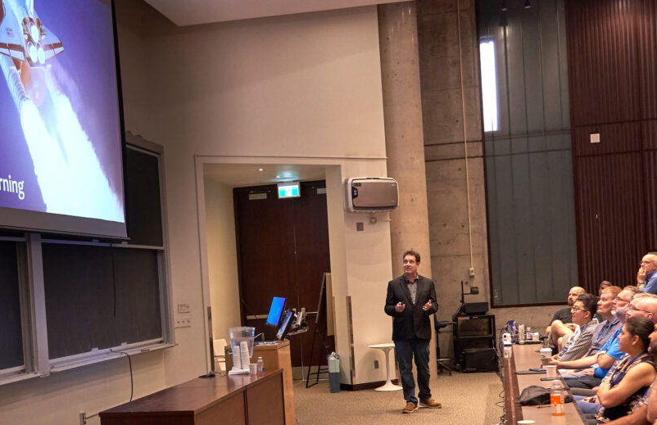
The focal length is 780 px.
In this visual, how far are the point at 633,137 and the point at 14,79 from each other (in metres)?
9.07

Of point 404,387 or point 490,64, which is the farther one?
point 490,64

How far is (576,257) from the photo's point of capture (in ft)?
38.3

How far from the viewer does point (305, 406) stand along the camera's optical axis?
8.41m

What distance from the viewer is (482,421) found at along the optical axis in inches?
273

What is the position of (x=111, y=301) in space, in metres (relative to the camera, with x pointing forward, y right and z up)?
(7.27, -2.03, -0.83)

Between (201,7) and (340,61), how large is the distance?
2019mm

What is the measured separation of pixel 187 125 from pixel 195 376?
2.82m

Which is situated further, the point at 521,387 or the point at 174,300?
the point at 174,300

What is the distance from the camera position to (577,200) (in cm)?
1166

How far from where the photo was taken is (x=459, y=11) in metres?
11.9

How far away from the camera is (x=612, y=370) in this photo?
4.49 metres

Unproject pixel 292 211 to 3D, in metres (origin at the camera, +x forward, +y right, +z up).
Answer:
(11.29, -0.53, 0.01)

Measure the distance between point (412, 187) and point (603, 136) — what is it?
343 cm

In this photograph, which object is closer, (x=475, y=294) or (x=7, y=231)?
(x=7, y=231)

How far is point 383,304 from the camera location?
31.9 ft

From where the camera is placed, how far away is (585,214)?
11.6 metres

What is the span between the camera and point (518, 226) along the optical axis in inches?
465

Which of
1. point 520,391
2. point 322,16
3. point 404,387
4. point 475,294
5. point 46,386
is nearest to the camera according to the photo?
point 520,391

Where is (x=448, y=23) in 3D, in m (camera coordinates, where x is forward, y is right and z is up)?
(11.91, 1.83, 2.89)

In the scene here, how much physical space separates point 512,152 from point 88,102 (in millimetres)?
7220

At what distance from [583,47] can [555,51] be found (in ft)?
1.31

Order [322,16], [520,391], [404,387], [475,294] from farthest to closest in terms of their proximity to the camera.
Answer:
1. [475,294]
2. [322,16]
3. [404,387]
4. [520,391]
